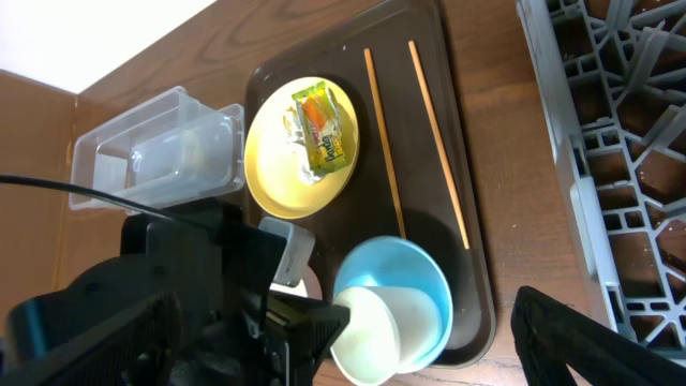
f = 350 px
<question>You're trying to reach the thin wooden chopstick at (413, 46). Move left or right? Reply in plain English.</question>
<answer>Easy: right.</answer>
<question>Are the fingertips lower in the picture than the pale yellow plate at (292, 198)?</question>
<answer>Yes.</answer>
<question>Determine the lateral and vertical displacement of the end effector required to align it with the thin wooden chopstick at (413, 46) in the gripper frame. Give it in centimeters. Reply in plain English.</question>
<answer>Move the gripper 8.1 centimetres right and 5.7 centimetres up.</answer>
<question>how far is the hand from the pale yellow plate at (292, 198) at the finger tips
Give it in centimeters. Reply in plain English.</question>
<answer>Estimated at 37.1 centimetres.</answer>
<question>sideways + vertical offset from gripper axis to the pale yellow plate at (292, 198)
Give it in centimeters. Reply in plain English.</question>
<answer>To center the pale yellow plate at (292, 198) on the tool axis, the gripper moves 6.5 centimetres left and 12.9 centimetres down.</answer>
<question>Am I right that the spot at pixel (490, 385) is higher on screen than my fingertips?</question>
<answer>No.</answer>
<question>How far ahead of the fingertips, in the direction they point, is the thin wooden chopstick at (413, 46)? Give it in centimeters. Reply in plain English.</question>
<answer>Around 35.5 centimetres forward.</answer>
